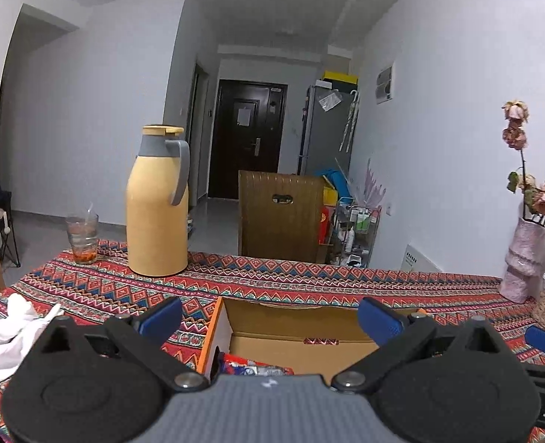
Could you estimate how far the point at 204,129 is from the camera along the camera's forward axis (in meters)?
4.10

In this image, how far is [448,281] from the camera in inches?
26.20

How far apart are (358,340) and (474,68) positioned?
4.380ft

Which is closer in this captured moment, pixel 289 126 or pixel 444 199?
pixel 444 199

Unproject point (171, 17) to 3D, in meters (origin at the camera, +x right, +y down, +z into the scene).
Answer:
(-1.013, -2.076, 2.106)

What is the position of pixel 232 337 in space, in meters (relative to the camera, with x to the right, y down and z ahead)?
(-0.061, 0.175, 0.391)

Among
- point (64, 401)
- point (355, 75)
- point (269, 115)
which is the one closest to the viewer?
point (64, 401)

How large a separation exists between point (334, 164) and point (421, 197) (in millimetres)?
1636

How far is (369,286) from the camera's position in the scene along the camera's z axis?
2.020ft

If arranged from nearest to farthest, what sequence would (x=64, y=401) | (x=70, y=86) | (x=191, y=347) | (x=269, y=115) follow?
(x=64, y=401), (x=191, y=347), (x=70, y=86), (x=269, y=115)

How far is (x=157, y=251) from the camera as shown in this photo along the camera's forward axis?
1.732 feet

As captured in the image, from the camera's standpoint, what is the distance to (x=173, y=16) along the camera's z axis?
210.3 centimetres

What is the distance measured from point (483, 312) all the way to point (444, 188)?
901 mm

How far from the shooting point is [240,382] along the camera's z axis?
0.187 feet

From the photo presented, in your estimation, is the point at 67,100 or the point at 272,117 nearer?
the point at 67,100

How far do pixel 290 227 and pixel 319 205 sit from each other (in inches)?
6.66

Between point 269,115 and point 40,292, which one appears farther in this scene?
point 269,115

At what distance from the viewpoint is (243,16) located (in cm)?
281.6

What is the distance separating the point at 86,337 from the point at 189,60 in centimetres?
340.5

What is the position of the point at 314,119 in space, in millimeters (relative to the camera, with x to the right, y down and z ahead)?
(457, -1113, 2874)

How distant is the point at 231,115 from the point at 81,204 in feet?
9.52

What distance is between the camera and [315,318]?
39.2cm

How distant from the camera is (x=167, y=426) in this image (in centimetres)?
4.0
